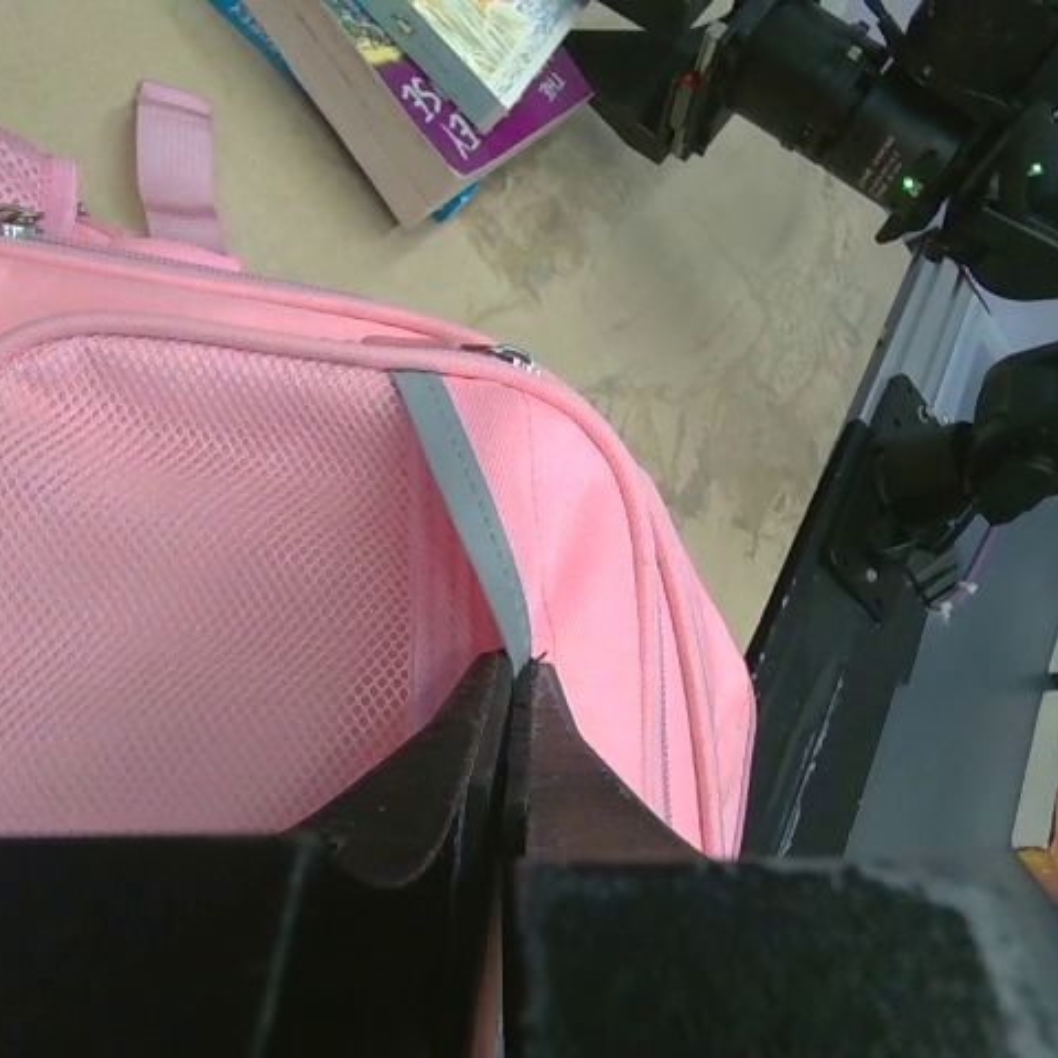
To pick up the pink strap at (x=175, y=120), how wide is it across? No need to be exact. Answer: approx. 3 centimetres
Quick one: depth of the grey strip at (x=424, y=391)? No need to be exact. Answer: approx. 17 centimetres
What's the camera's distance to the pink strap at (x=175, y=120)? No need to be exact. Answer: approx. 33 centimetres
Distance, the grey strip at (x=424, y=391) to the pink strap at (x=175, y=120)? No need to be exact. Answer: approx. 24 centimetres
